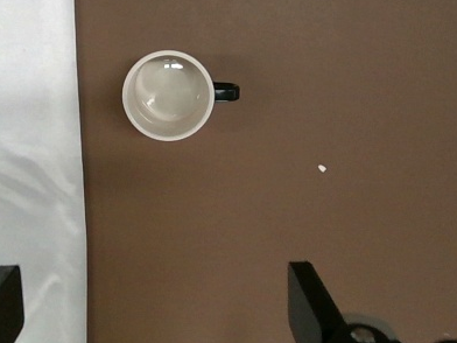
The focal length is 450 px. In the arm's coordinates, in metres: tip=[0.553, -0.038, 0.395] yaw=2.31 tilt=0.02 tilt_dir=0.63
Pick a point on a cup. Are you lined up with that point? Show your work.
Cup: at (171, 92)
Spot straight below the gripper: (174, 111)
Offset right in the image: about -0.003 m
Offset up in the image: about 0.023 m
Image right, in the arm's axes = (cos(yaw), sin(yaw)) = (cos(2.31), sin(2.31)) = (-0.674, 0.739)
Image up, in the arm's axes = (-sin(yaw), cos(yaw)) = (-0.739, -0.674)
Move = offset right * image right + offset up * image up = -0.003 * (-0.674, 0.739) + 0.023 * (-0.739, -0.674) = (-0.015, -0.018) m
Goal = tip + move = (0.553, -0.038) + (-0.015, -0.018) = (0.538, -0.056) m
Distance to move = sqrt((-0.015)^2 + (-0.018)^2) = 0.023 m
Lined up (within 0.02 m)? 0.023 >= 0.02, so no
